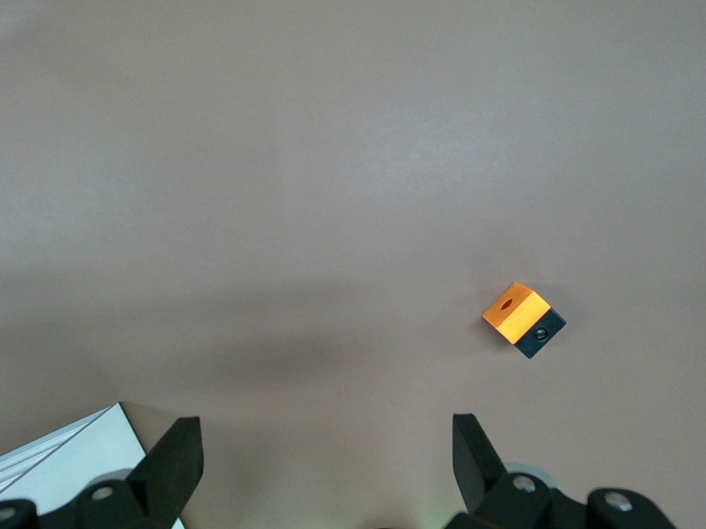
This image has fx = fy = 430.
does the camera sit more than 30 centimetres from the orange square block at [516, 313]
Yes
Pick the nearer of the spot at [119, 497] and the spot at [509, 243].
The spot at [119, 497]
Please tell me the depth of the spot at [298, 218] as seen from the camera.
Around 63.3 centimetres
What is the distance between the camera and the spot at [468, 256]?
Around 63.4 centimetres
